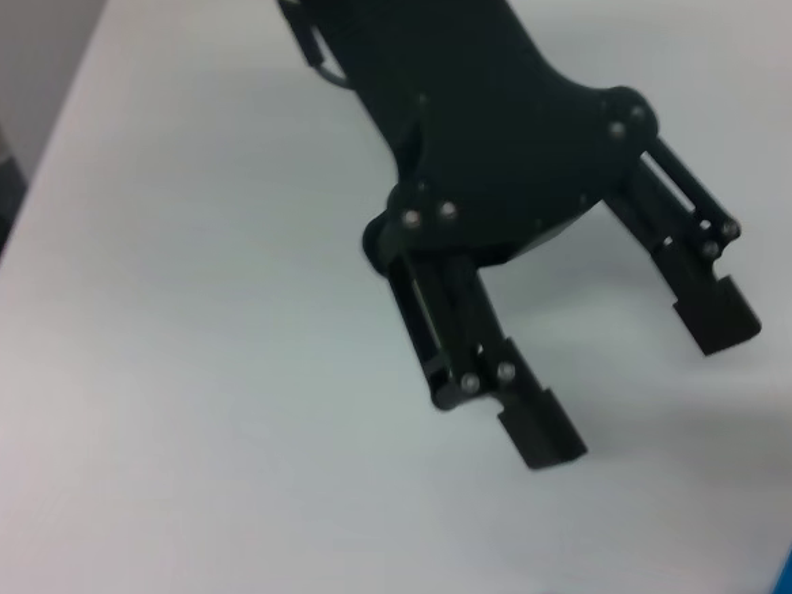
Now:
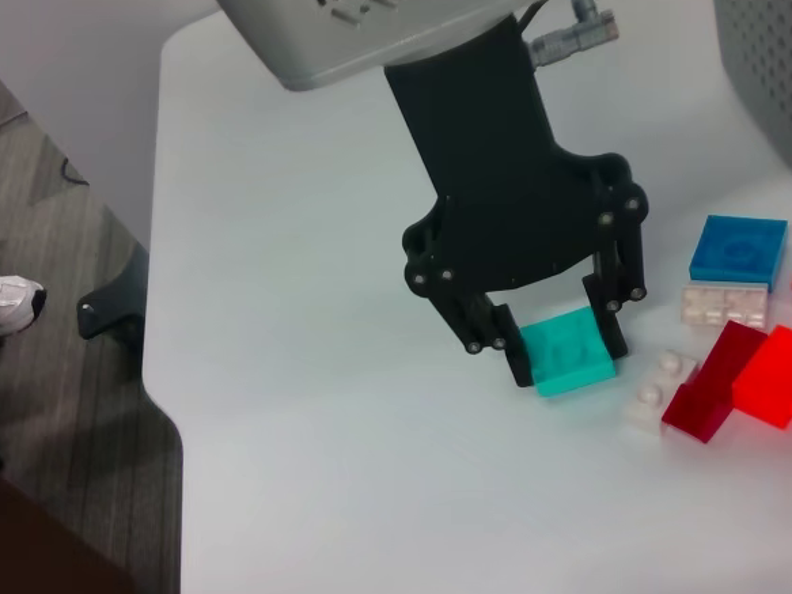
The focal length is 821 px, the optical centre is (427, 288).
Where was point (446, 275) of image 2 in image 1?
moved
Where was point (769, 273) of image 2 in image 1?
out of view
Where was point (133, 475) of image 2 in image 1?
out of view
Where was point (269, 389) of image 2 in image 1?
[98, 558]
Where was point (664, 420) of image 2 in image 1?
out of view
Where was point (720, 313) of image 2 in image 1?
out of view
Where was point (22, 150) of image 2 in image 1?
out of view
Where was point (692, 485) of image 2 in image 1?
out of view
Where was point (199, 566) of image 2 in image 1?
out of view
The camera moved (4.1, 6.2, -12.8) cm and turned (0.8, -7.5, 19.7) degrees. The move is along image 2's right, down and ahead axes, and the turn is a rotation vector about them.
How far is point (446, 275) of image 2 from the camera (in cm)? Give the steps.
In image 1: it moved, so can't triangulate
Estimated depth: about 28.9 cm
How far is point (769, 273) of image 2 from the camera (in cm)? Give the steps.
In image 1: out of view, so can't triangulate
Estimated depth: about 32.5 cm
